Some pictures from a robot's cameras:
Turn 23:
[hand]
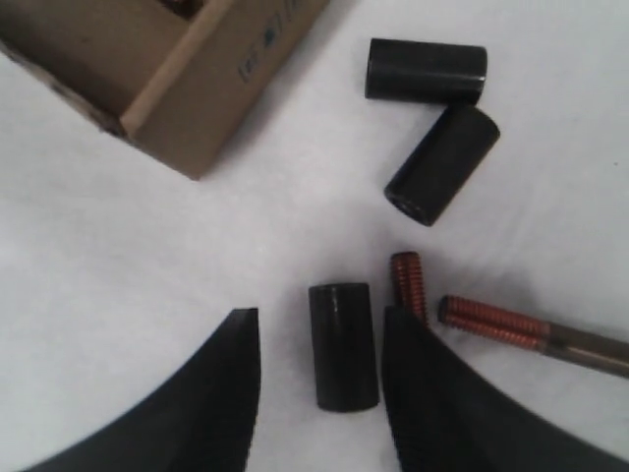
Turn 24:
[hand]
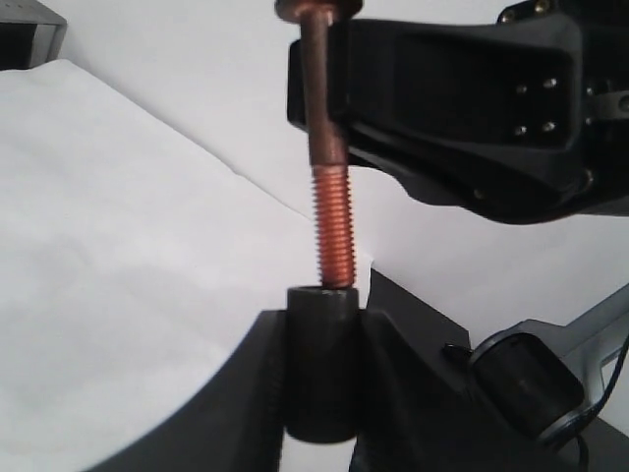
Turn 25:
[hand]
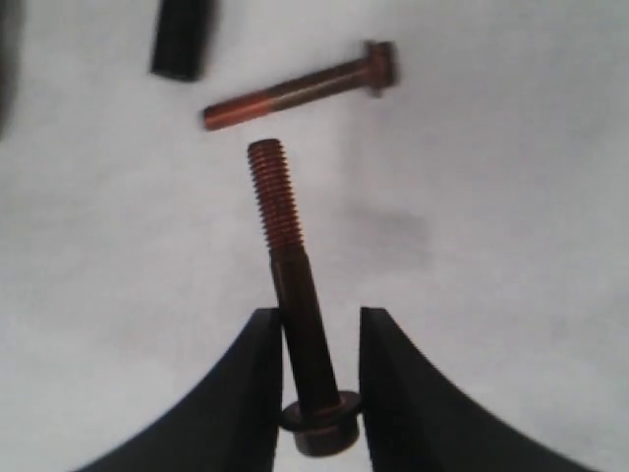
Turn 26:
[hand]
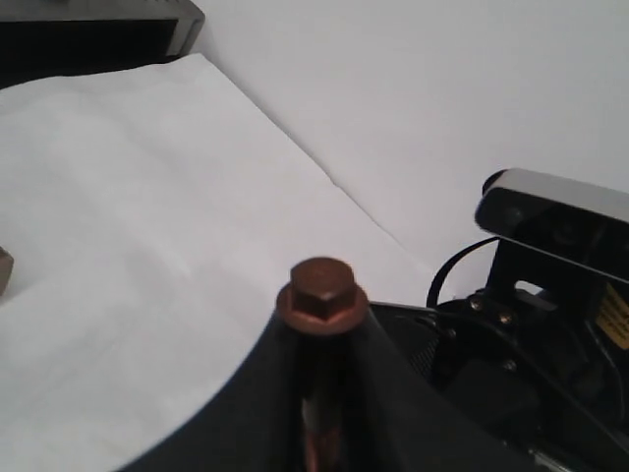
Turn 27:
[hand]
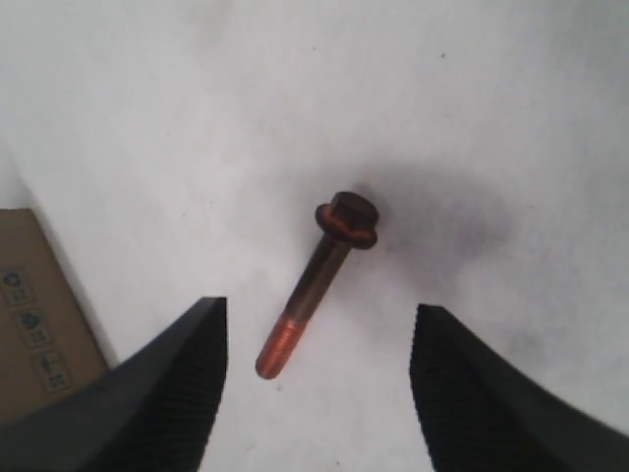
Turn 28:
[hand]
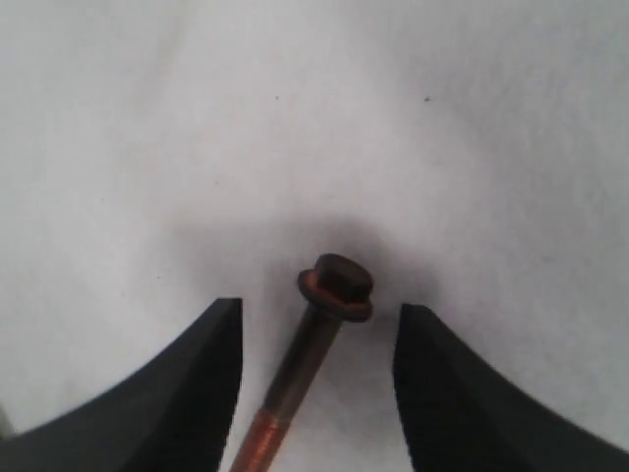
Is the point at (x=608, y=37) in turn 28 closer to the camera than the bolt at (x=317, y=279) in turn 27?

yes

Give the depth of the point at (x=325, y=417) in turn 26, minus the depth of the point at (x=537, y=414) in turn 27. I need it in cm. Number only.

3.6

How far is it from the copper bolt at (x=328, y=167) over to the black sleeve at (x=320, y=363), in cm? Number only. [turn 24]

4.3

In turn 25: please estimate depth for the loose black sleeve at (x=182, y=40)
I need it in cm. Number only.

16.7

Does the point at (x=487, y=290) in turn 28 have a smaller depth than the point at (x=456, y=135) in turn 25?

yes

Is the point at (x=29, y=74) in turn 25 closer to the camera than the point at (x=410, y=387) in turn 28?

no

